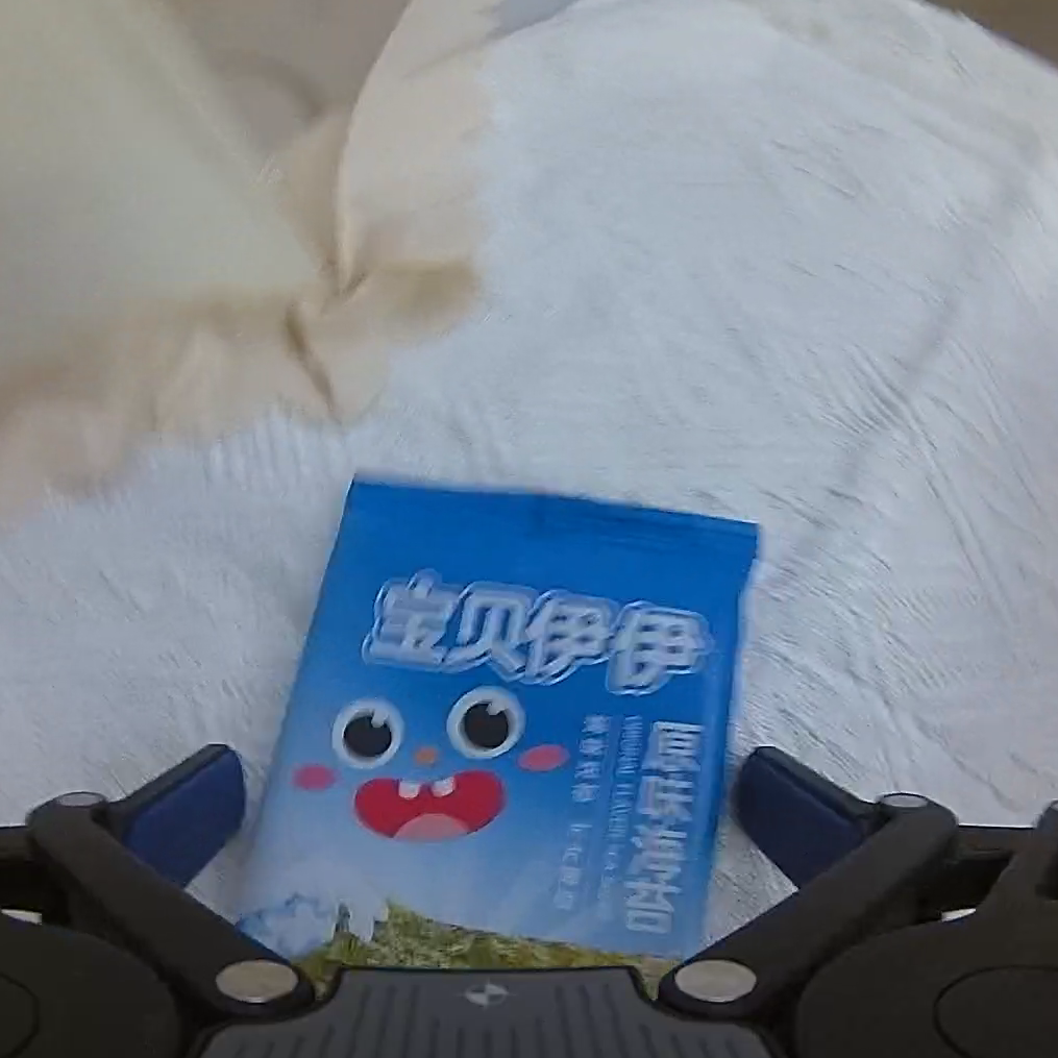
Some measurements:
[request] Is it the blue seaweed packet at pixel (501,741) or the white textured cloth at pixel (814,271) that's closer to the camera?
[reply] blue seaweed packet
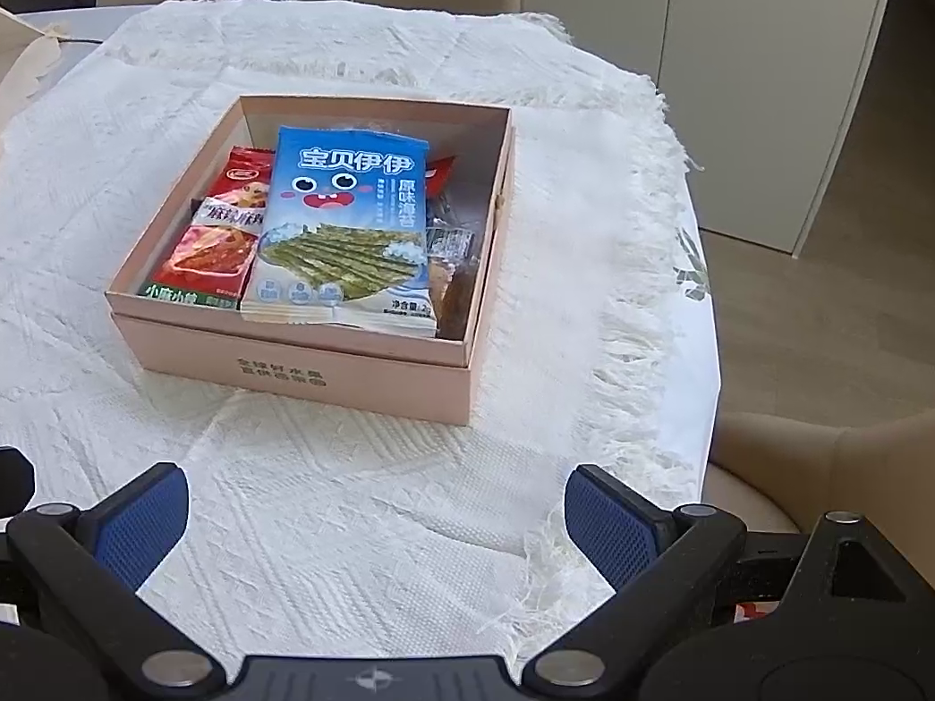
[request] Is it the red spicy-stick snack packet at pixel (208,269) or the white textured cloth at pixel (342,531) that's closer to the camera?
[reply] white textured cloth
